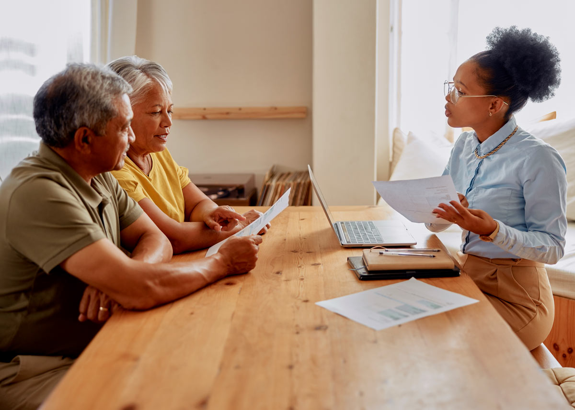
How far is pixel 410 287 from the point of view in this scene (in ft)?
3.99

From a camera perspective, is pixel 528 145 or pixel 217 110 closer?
pixel 528 145

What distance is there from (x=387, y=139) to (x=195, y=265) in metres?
2.78

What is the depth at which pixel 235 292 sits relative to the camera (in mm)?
1208

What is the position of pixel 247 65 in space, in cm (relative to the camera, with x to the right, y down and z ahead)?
(-30, -106, 377)

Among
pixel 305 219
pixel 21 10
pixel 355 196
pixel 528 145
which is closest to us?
pixel 528 145

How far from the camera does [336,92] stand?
3354 mm

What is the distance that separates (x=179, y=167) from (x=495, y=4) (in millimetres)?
2575

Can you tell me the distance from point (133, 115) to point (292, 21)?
2287 mm

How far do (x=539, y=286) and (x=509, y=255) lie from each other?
0.43 feet

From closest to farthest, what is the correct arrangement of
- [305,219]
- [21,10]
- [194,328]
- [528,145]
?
[194,328] → [528,145] → [305,219] → [21,10]

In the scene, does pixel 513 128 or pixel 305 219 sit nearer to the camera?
pixel 513 128

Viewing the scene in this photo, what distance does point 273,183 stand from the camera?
139 inches

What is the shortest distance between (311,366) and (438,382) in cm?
21

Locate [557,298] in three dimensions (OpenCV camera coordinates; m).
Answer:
(1.16, 0.40, 2.12)

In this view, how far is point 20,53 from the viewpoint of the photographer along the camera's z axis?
2.55 m

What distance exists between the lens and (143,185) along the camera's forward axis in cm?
177

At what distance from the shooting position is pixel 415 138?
3451 mm

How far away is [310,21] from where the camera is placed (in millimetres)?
3688

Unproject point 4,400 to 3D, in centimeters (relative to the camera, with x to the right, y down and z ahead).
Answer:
(-61, 42, 108)

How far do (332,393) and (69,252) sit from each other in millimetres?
618

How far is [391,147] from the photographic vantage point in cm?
375

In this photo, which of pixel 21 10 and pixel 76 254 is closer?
pixel 76 254
